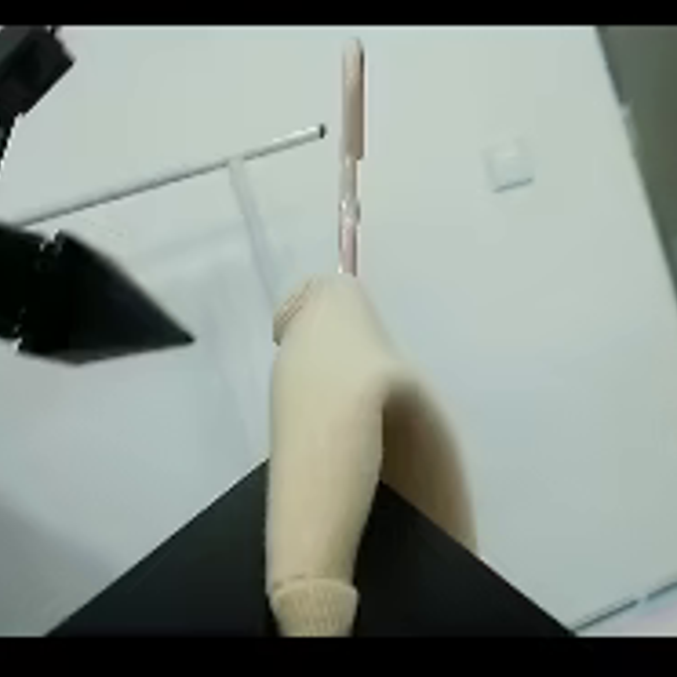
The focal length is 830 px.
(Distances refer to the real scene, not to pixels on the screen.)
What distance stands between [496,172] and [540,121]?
98 mm

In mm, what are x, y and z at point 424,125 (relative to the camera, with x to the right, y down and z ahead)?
(118, -295, 1177)

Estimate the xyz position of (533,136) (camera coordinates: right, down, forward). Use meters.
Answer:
(0.277, -0.287, 1.214)

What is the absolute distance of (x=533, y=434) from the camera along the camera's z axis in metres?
1.213

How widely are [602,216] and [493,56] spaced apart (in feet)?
0.912

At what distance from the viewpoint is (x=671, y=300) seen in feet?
4.145

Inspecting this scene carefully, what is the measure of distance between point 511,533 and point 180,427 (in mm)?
502

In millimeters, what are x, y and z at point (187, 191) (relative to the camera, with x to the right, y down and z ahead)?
(-196, -191, 1086)

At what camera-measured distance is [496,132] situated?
3.942 feet

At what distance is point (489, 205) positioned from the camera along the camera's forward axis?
3.933 feet

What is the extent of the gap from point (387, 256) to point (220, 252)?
235 millimetres

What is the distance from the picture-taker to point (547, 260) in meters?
1.220

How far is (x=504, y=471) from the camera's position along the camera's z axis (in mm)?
1200

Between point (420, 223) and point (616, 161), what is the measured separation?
0.313 m

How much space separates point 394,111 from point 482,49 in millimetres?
156

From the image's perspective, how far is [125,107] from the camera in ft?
3.515

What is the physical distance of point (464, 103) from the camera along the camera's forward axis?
119.0 cm

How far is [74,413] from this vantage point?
104.3 cm
